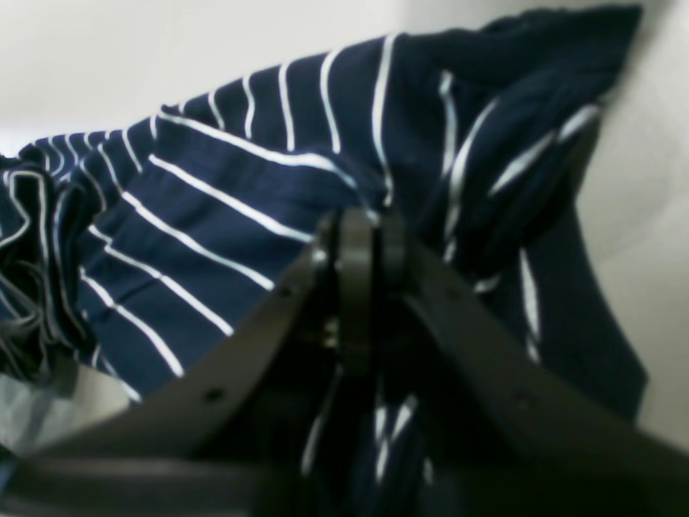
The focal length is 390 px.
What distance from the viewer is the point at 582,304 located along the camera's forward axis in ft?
0.381

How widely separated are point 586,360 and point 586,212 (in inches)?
1.79

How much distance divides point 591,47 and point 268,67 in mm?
141

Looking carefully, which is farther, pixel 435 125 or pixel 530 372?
pixel 435 125

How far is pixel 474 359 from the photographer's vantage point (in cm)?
6.5

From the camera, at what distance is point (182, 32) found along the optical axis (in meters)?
0.257

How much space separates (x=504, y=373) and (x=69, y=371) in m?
0.328

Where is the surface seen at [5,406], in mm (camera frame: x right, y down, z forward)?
(-288, 126, 349)

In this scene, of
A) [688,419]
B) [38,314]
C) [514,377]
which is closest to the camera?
[514,377]

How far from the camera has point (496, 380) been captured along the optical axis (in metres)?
0.061

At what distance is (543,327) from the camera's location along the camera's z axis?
4.52 inches

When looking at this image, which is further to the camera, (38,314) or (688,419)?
(38,314)

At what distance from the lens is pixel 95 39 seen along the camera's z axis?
0.326 metres

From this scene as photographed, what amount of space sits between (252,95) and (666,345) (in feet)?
0.632

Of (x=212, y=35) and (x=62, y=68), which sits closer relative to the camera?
(x=212, y=35)

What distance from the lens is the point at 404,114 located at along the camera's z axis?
143mm

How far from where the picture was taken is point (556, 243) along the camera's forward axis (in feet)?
0.384

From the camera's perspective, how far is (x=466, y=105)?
13.2 centimetres

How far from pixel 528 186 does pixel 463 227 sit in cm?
2.2

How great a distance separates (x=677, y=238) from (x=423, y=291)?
84 millimetres

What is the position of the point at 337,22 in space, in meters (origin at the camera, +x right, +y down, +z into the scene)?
(-0.003, -0.111, 0.185)

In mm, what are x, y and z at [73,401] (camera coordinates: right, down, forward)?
(-189, 101, 286)

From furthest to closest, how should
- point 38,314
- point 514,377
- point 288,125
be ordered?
point 38,314
point 288,125
point 514,377
